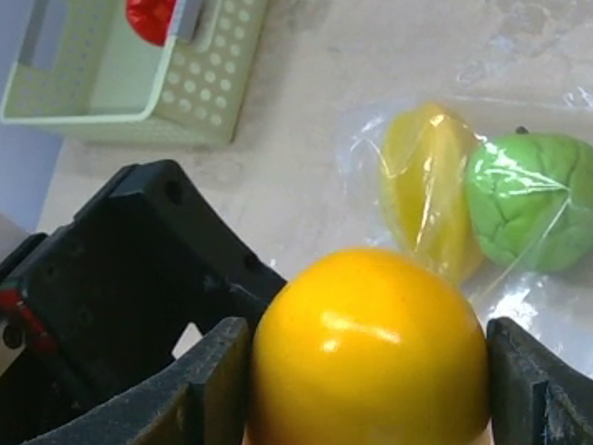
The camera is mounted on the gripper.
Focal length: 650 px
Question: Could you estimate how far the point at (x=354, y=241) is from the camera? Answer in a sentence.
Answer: As far as I can tell, the point at (x=354, y=241) is 42.8 cm from the camera.

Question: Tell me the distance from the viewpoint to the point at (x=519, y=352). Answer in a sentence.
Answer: The z-distance from the camera to the point at (x=519, y=352) is 11.4 cm.

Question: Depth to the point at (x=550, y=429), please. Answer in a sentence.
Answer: From the lens, the point at (x=550, y=429) is about 8.9 cm away.

